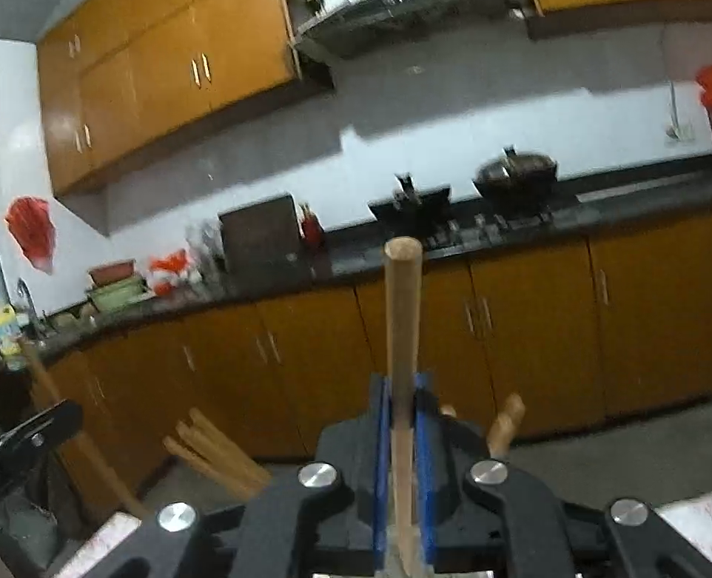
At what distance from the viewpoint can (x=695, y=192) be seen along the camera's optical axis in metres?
1.207

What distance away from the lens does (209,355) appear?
176.7 centimetres

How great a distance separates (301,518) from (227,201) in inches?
89.97

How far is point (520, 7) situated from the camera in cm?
151.4

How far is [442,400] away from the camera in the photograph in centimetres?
152.7

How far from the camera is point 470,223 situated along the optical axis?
1567 mm

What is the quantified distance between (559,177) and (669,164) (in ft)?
1.680

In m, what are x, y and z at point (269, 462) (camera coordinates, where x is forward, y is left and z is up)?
(1.857, 0.385, -0.753)

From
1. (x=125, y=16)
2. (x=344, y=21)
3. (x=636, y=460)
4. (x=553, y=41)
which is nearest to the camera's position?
(x=636, y=460)

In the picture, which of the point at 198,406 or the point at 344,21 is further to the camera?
the point at 198,406

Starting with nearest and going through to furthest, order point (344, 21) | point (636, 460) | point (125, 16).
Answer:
point (636, 460), point (344, 21), point (125, 16)

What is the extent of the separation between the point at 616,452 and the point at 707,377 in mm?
433

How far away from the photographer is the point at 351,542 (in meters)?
0.068

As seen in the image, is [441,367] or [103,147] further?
[103,147]

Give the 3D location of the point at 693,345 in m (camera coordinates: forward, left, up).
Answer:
(1.214, -1.122, -0.201)

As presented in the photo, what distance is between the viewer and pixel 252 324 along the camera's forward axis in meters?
1.661

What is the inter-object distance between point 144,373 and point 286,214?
1.001 meters

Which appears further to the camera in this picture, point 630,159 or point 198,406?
point 198,406

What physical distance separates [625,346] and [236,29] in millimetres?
1876

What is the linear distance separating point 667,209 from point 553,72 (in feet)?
2.731

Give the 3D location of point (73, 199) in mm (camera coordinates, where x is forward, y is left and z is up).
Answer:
(2289, 1689, 508)

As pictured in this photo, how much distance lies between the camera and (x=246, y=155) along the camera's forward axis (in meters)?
2.123

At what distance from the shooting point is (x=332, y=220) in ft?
6.780
